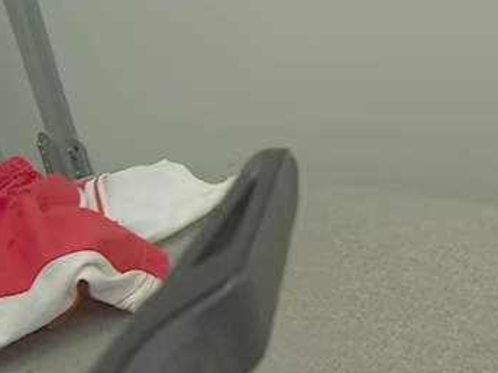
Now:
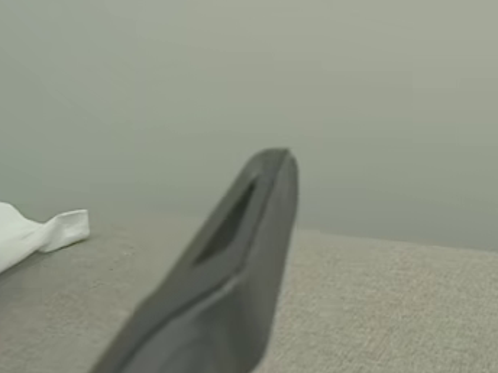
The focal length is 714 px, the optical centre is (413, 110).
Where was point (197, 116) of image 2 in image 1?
[336, 92]
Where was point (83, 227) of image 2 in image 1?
hidden
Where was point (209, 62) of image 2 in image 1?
[350, 40]
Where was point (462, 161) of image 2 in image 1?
out of view
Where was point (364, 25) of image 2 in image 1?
out of view
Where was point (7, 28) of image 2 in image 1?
[160, 6]
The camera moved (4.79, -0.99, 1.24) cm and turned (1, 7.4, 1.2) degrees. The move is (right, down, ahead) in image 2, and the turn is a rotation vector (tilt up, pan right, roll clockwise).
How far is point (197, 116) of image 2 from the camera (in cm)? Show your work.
Same point in image 1: (336, 92)
Lens distortion: small
Corrected for the turn = (336, 92) rotated by (-1, -7.4, -1.2) degrees = (241, 107)
Parallax in x = 241 - 197 = 44 px
Pixels from centre = 241 - 413 = -172 px
Depth = (focal length * move right - pixels from centre * move ahead) / parallax = (714 * 4.79 - (-172) * 1.24) / 44 = (3420.06 - (-213.28)) / 44 = 3633.34 / 44 = 82.6 cm
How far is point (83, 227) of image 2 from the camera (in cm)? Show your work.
Same point in image 1: hidden, so can't triangulate
Depth by eye: about 50.9 cm
